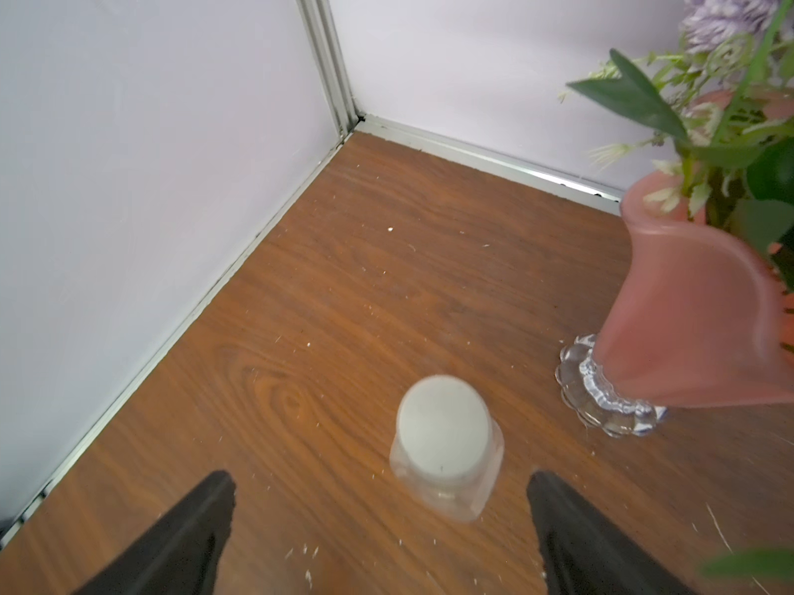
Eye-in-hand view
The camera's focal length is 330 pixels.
1. If the pink flower vase were pushed directly away from the centre of the photo, which way would it move in the image, left or right?
Right
2. After turning the printed photo 360 degrees, which side of the plain white round cap at (444, 430) is the pink flower vase on, left or right?
Right
